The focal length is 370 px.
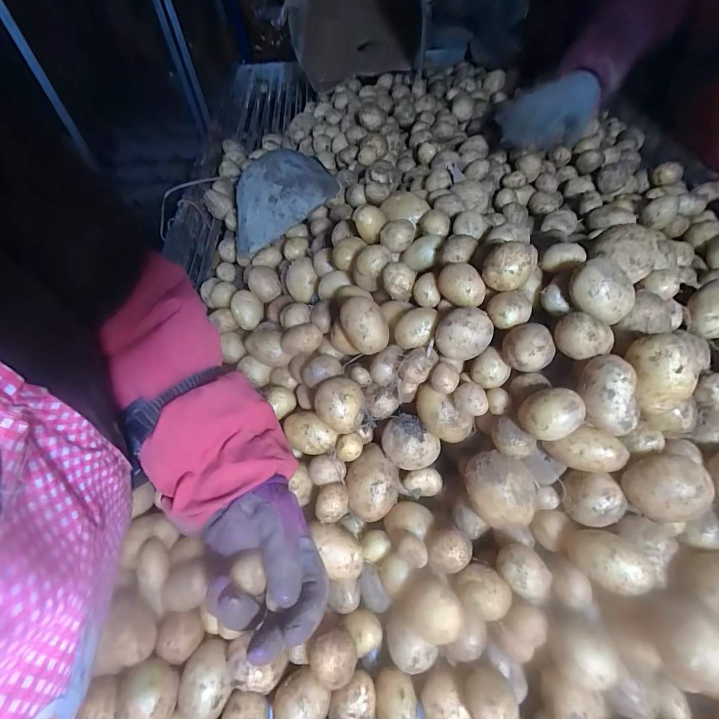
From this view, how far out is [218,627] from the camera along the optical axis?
0.333 m

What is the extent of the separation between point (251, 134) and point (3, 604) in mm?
1161

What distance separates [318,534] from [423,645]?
12.3 cm

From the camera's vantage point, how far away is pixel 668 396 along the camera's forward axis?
0.267 metres

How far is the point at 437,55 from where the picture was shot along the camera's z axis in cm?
121.7

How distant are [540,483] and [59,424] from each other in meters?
0.343

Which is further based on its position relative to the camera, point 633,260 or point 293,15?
point 293,15

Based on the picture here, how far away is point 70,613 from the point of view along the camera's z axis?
0.514ft

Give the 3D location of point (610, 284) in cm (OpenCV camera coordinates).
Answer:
(19.1, -5.7, 28.0)

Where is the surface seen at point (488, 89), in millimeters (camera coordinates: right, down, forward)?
(311, -654, 893)

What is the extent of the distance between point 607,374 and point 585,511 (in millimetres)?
109

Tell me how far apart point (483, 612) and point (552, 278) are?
28.7 cm

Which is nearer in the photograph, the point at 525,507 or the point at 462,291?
the point at 525,507

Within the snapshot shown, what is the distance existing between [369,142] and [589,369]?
53.4 centimetres

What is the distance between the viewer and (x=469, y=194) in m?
0.440

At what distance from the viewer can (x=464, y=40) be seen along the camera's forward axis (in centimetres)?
122.4

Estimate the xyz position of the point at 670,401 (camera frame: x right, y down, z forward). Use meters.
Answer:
(0.227, 0.031, 0.269)

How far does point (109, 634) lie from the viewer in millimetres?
296

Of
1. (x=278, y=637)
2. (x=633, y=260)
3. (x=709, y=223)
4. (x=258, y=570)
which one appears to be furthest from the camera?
(x=709, y=223)

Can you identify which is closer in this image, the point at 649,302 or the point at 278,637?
the point at 278,637

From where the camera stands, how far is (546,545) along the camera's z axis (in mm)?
311

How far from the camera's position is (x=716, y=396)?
293 millimetres

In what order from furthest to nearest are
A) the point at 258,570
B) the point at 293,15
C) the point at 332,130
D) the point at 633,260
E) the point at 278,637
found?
the point at 293,15, the point at 332,130, the point at 633,260, the point at 258,570, the point at 278,637
